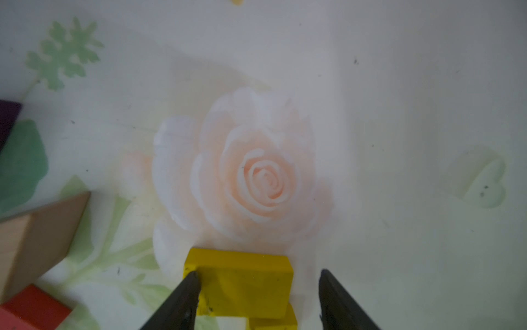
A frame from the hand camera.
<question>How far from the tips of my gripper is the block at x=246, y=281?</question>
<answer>1.1 centimetres</answer>
